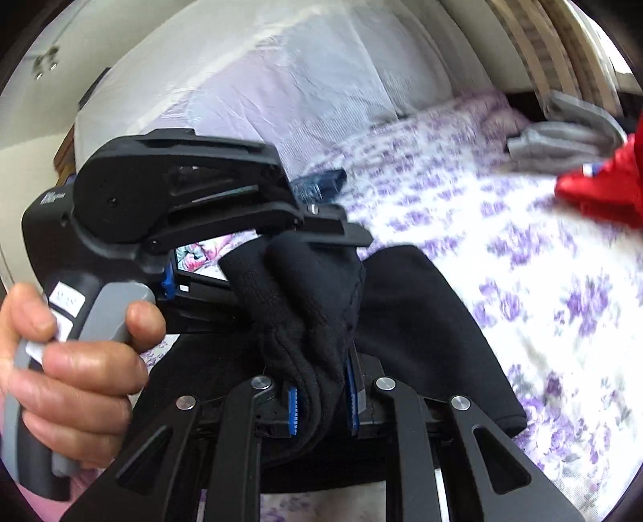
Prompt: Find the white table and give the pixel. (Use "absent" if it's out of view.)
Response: absent

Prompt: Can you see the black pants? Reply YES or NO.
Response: YES.

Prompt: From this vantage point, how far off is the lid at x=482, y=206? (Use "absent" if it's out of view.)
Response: absent

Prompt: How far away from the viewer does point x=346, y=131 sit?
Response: The camera is 71.9 cm from point x=346, y=131.

